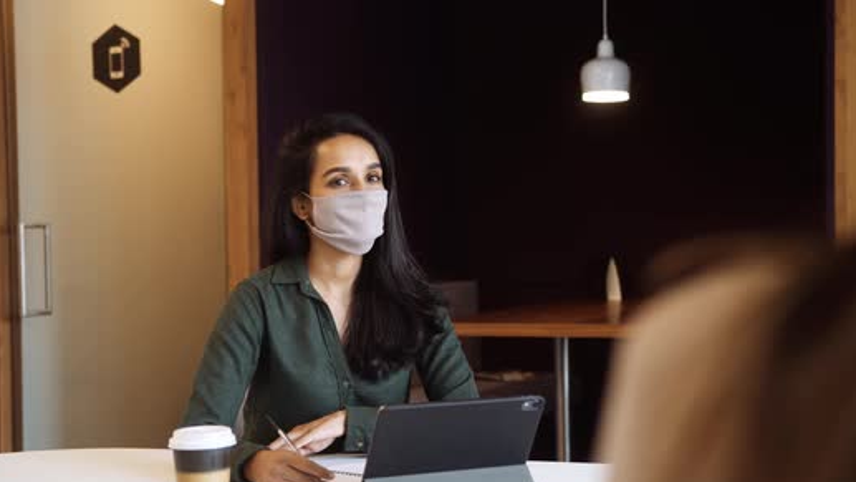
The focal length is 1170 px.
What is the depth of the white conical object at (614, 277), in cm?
566.4
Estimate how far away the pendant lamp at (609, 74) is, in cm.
523.8
